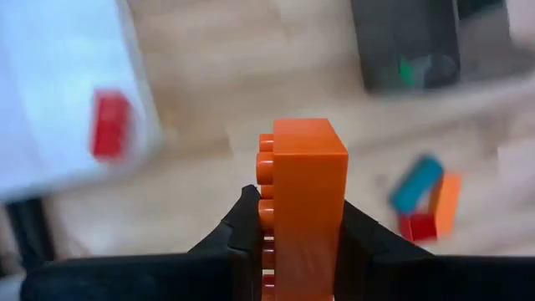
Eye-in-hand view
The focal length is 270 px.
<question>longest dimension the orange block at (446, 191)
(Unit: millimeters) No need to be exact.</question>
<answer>73mm</answer>
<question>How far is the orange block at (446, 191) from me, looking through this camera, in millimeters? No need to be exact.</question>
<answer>313mm</answer>
